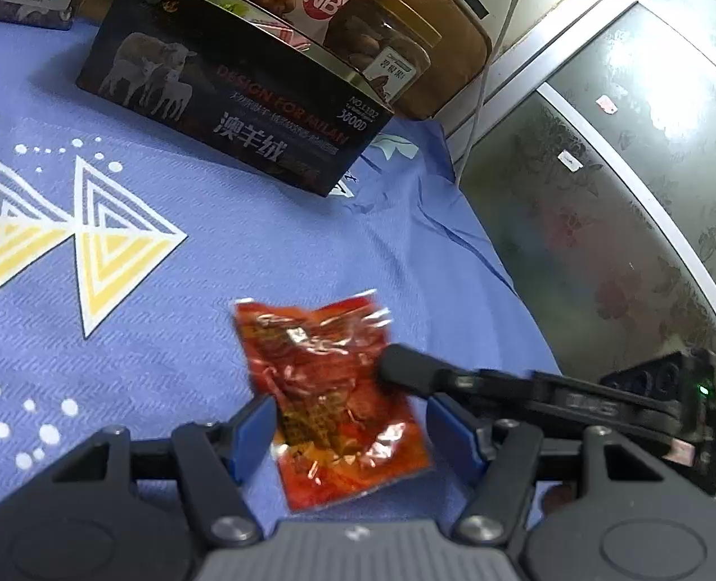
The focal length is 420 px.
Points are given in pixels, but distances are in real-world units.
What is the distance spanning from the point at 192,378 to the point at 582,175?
0.609m

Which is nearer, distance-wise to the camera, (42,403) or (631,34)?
(42,403)

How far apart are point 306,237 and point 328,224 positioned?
34 mm

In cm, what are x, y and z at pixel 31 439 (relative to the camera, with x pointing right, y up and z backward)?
(-9.4, -4.2, -8.7)

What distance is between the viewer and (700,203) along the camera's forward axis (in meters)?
0.434

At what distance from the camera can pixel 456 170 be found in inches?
26.24

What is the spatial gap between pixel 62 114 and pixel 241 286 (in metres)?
0.141

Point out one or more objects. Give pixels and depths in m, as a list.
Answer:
- blue patterned cloth [64, 313]: 0.119 m

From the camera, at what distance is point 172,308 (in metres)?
0.156

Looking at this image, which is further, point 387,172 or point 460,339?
point 387,172

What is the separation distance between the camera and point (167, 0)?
0.579ft

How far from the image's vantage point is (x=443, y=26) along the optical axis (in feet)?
1.615

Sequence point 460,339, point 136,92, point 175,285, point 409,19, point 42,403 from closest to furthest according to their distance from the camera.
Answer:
point 42,403 → point 175,285 → point 136,92 → point 460,339 → point 409,19

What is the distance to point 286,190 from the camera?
27.2 cm

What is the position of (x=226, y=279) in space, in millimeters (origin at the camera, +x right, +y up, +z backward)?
(-61, 5, -188)

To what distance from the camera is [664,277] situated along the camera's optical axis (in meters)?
0.473

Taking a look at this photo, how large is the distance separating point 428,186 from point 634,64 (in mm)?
418

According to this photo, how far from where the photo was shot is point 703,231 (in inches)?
17.00
